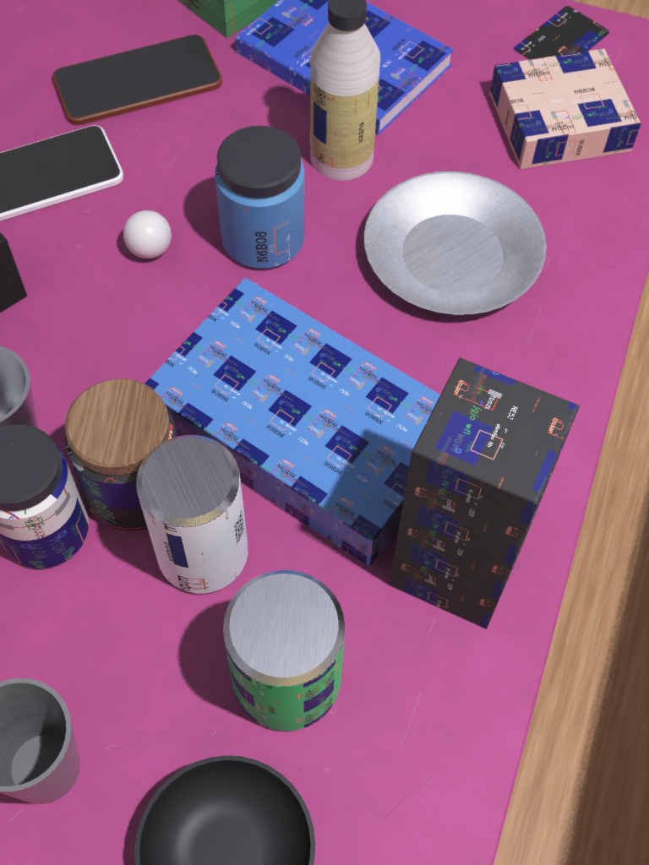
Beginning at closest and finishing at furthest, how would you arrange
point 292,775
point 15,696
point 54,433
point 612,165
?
1. point 15,696
2. point 292,775
3. point 54,433
4. point 612,165

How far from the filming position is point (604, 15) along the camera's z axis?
1109mm

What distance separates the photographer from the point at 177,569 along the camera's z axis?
0.770 m

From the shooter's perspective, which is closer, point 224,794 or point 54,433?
point 224,794

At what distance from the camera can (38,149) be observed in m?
1.002

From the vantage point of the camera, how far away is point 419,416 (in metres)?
0.825

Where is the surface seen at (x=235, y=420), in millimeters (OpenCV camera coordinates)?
(-65, -9, 822)

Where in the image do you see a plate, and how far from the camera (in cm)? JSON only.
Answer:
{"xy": [455, 242], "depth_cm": 96.1}

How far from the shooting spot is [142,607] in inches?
31.51

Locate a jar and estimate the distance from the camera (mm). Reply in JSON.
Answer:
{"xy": [260, 196], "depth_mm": 869}

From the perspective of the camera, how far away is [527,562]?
0.821m

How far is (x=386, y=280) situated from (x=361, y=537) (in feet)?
0.792

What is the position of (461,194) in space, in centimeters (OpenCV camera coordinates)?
(11.9, -20.7, 97.7)

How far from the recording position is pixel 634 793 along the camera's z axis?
137.1cm

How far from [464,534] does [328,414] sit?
0.176 metres

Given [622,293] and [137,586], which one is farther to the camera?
[622,293]

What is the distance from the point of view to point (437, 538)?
711 millimetres

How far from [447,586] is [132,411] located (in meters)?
0.245

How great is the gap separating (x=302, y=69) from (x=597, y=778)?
0.905m
